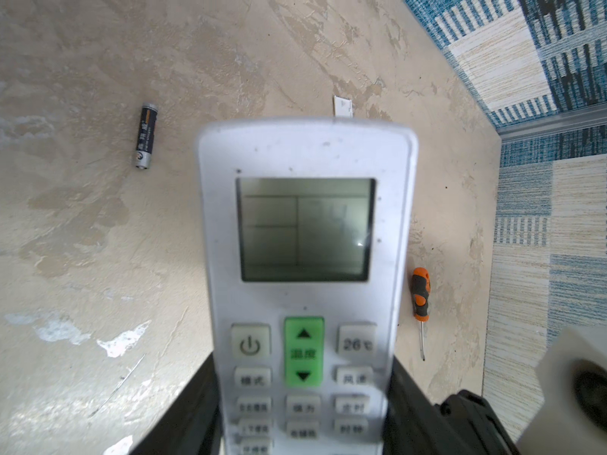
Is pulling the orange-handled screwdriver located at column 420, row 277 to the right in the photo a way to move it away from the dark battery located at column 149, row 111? yes
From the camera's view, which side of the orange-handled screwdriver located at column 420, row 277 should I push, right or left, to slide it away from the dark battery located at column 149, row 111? left
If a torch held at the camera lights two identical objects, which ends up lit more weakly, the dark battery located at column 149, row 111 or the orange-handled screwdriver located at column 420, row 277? the orange-handled screwdriver
